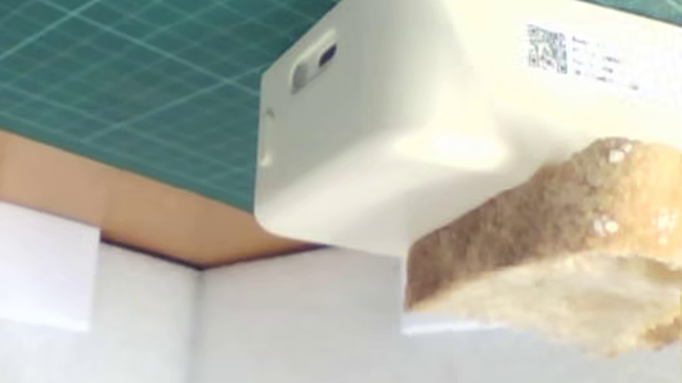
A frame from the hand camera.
Which one is deeper in the image, the surface at (442, 356) or the surface at (175, 333)?

the surface at (175, 333)

